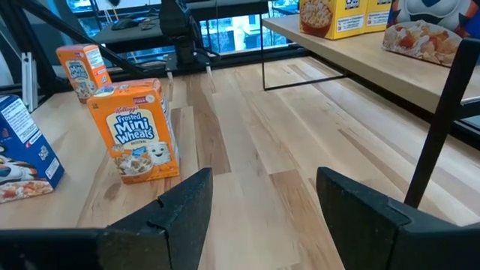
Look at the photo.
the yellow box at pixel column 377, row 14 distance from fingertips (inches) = 10.4
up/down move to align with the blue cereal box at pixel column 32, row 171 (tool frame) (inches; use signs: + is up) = -3.5
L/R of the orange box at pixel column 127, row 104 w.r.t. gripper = left
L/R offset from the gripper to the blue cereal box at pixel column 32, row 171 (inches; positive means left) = +10.6
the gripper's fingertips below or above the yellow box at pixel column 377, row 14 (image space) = below
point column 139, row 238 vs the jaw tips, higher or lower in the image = lower
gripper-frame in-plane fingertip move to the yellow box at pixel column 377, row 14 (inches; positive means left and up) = [-5.5, +3.5]
